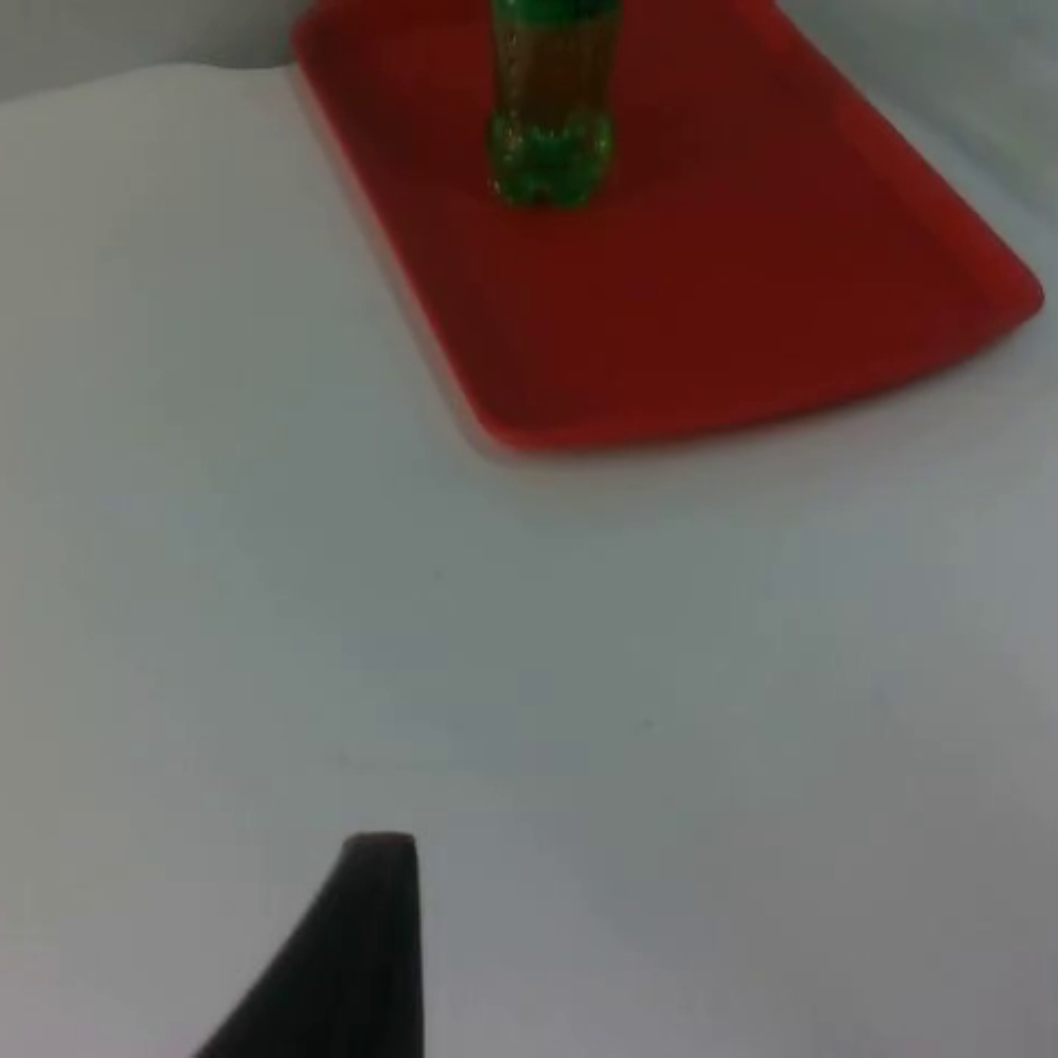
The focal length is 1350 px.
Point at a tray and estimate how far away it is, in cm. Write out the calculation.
Pixel: (735, 285)
Edges: (380, 223), (984, 223)
Apparent size = 984 - 380 = 604 px
Physical size ≈ 27.3 cm
Depth = focal length × physical size / apparent size = 1350 × 27.3 / 604 = 61.0 cm
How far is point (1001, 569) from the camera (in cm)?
50.5
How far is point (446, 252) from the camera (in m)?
0.620
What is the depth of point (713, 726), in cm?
46.1
